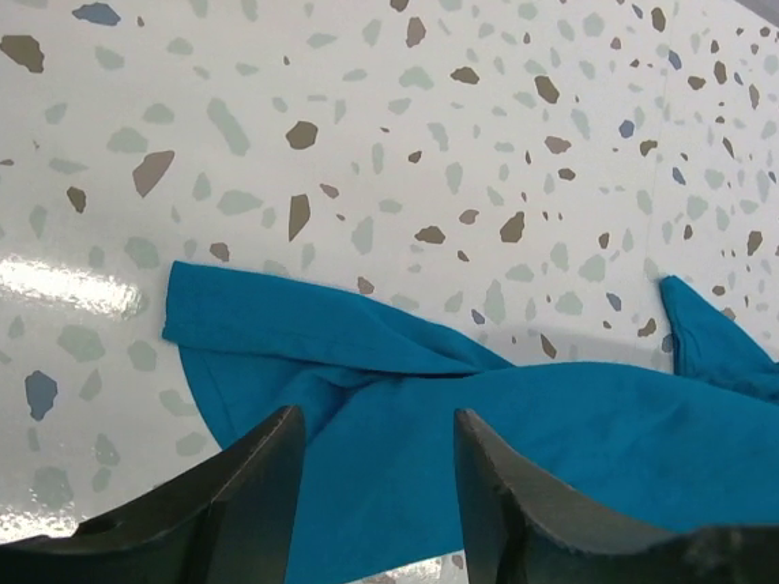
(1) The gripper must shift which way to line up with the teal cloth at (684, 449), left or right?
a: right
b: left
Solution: a
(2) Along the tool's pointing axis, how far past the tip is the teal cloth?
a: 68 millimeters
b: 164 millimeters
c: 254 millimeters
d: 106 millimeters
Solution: a
